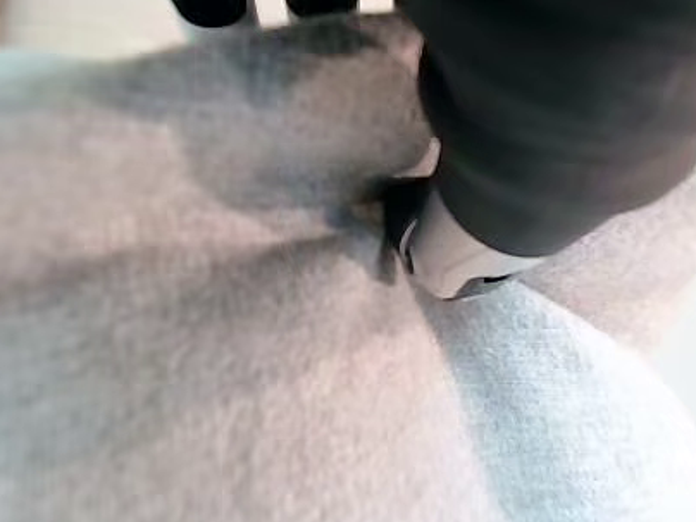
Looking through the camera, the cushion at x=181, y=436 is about 9.7 centimetres away.
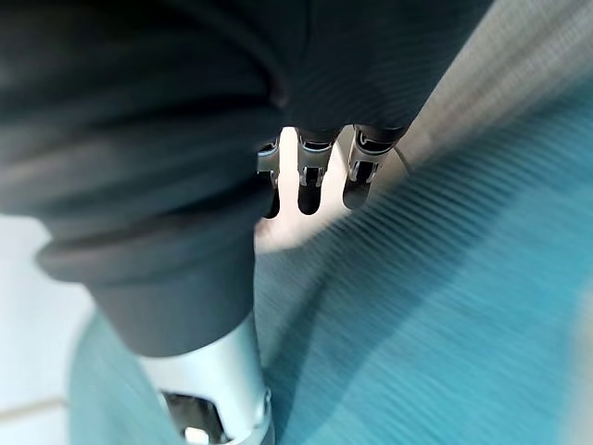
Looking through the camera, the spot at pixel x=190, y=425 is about 8.3 centimetres away.
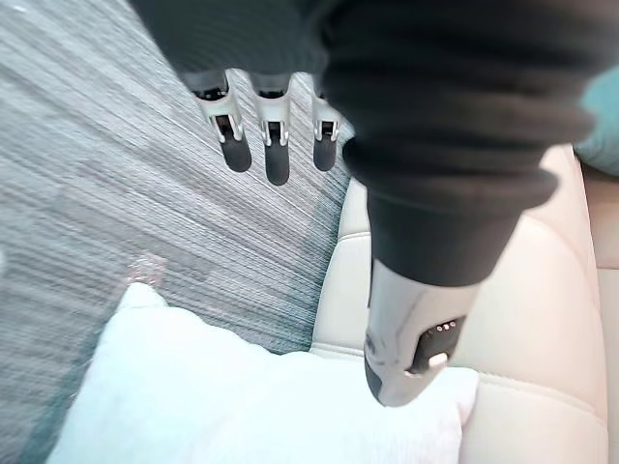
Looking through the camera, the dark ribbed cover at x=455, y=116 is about 5.1 centimetres away.
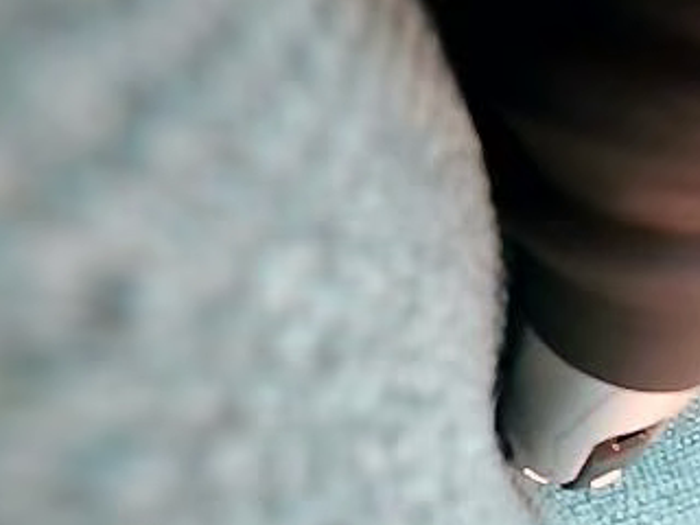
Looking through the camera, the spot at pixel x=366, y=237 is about 5.0 centimetres away.
